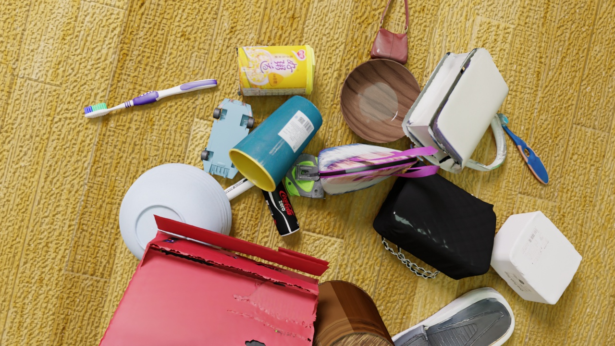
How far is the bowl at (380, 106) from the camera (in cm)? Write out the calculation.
Opposite edges: (380, 58), (380, 143)
Actual span ≈ 12.2 cm
Span in the image = 143 − 58 = 85 px
Focal length ≈ 440 px
Distance = focal length × actual span ÷ span in the image = 440 × 12.2 ÷ 85 = 63.2 cm
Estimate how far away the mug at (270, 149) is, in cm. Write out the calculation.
Opposite edges: (245, 177), (316, 106)
Actual span ≈ 13.6 cm
Span in the image = √((316 − 245)² + (177 − 106)²) = 100 px
Distance = focal length × actual span ÷ span in the image = 440 × 13.6 ÷ 100 = 59.8 cm
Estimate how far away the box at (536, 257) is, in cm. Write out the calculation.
Opposite edges: (501, 226), (566, 288)
Actual span ≈ 13.4 cm
Span in the image = √((566 − 501)² + (288 − 226)²) = 90 px
Distance = focal length × actual span ÷ span in the image = 440 × 13.4 ÷ 90 = 65.5 cm
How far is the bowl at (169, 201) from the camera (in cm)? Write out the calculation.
Opposite edges: (119, 226), (227, 196)
Actual span ≈ 14.7 cm
Span in the image = √((227 − 119)² + (226 − 196)²) = 112 px
Distance = focal length × actual span ÷ span in the image = 440 × 14.7 ÷ 112 = 57.8 cm
